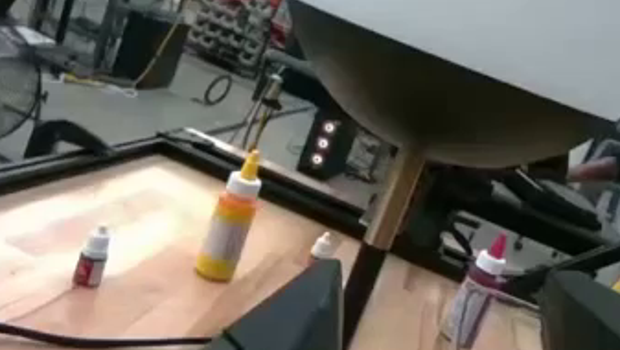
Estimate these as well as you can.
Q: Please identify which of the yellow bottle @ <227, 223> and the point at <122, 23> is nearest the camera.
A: The yellow bottle @ <227, 223>.
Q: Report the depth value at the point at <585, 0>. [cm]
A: 24.0 cm.
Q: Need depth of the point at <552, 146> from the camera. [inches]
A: 10.5 in.
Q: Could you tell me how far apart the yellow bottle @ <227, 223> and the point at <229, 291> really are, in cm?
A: 6.6 cm.
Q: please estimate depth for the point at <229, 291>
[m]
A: 0.582 m.
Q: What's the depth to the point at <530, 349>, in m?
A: 0.663 m.
